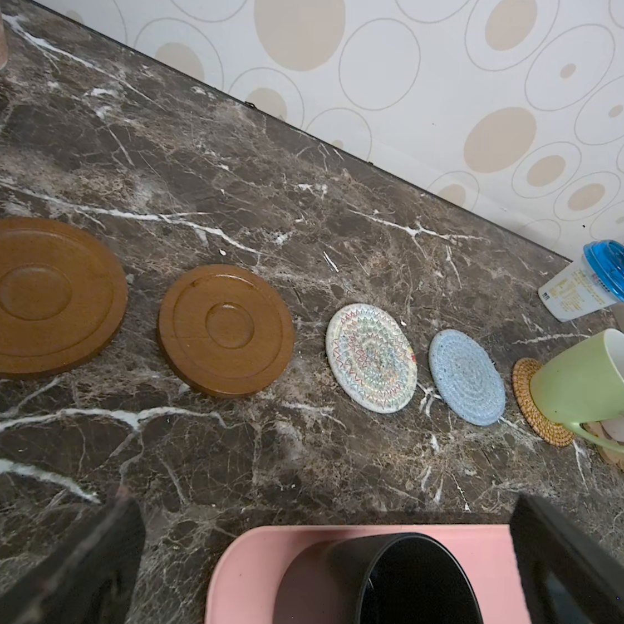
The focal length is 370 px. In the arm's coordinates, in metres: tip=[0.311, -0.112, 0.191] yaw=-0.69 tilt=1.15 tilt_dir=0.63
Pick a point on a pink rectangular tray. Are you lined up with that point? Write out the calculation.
Pink rectangular tray: at (255, 551)
Where the gripper would land if it went straight down: (182, 560)
Gap right in the picture ≈ 0.043 m
Gap up in the picture ≈ 0.006 m
Picture right, in the arm's axes = (cos(yaw), sin(yaw)) = (cos(-0.69), sin(-0.69)) = (0.771, -0.637)
Picture up, in the arm's axes = (-sin(yaw), cos(yaw)) = (0.637, 0.771)
Move = gap right × picture right + gap up × picture up = 0.043 × (0.771, -0.637) + 0.006 × (0.637, 0.771) = (0.037, -0.023) m
Target = tip + move = (0.311, -0.112) + (0.037, -0.023) = (0.348, -0.135) m
Distance to move = √(0.037² + (-0.023)²) = 0.044 m
Lined up (within 0.02 m)? 0.044 ≥ 0.02, so no
